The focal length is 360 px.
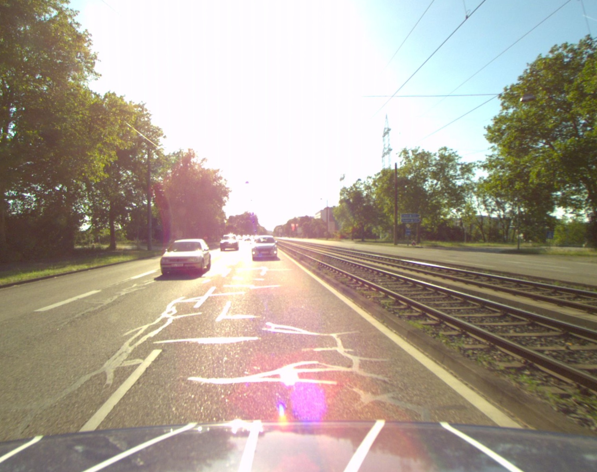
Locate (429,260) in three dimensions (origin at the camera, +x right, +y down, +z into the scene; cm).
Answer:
(757, 148, 2283)

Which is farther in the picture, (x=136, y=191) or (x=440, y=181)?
(x=440, y=181)

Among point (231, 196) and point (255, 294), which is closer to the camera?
point (255, 294)

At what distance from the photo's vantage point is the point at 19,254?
21973 mm

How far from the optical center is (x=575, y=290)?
10747 mm

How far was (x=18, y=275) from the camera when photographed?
13928 mm

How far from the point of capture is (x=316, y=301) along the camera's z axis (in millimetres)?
9030

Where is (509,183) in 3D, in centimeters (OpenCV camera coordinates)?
(1666, -419, 3168)

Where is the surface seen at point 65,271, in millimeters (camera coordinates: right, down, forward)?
(-10777, 1645, 15581)

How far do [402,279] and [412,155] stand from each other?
4624 cm

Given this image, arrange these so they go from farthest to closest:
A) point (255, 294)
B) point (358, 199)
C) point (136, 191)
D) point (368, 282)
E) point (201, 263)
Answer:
point (358, 199) > point (136, 191) > point (201, 263) > point (368, 282) > point (255, 294)

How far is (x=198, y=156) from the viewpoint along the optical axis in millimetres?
61744

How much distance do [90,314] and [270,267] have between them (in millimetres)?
10986

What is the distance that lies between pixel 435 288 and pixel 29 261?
2524 cm

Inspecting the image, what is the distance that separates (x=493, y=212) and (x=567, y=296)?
247 ft

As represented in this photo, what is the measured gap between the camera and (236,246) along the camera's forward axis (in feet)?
122

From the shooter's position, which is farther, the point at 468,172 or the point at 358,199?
the point at 358,199

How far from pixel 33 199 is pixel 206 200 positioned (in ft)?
112

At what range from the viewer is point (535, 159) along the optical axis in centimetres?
2840

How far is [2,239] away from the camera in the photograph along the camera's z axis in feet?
69.4

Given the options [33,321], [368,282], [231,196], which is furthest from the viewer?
[231,196]

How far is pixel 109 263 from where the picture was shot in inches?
811

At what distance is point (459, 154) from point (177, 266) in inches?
2052
